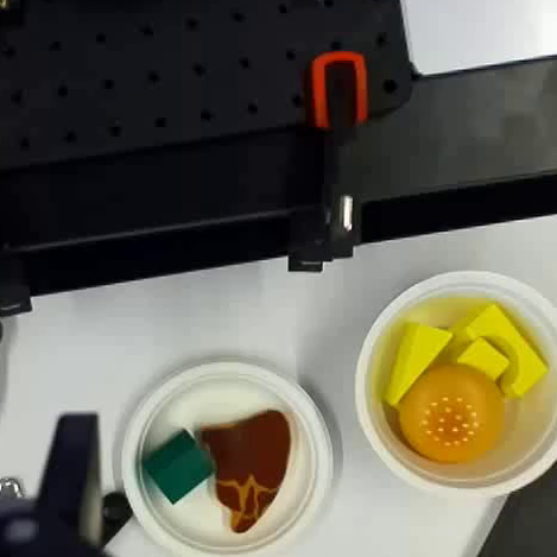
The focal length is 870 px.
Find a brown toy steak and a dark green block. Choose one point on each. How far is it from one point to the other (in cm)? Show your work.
Brown toy steak: pixel (252, 466), depth ≈ 63.6 cm
Dark green block: pixel (178, 466), depth ≈ 61.6 cm
Difference across the image ≈ 5.4 cm
Depth difference = 63.6 − 61.6 = 2.0 cm
Total distance = √(difference across the image² + depth difference²) = √(5.4² + 2.0²) = 5.8 cm
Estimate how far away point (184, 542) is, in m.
0.641
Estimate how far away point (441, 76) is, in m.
0.567
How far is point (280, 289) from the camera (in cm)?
64.4
